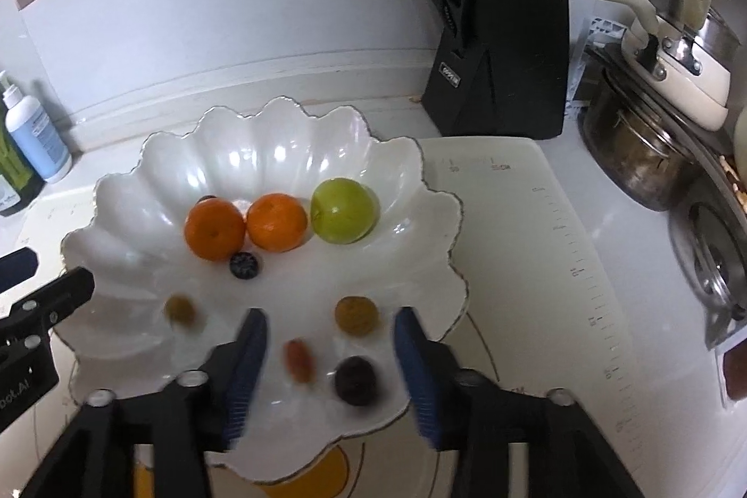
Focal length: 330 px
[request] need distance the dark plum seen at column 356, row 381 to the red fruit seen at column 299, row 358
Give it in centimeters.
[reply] 4.5 centimeters
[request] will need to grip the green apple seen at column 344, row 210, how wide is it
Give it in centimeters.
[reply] 5.1 centimeters
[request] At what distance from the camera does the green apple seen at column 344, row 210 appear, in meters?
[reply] 0.224 meters
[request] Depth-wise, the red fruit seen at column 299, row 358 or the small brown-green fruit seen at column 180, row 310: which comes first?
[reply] the red fruit
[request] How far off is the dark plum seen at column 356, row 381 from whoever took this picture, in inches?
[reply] 6.2 inches
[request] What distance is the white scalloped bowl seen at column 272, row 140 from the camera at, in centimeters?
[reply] 27.7 centimeters
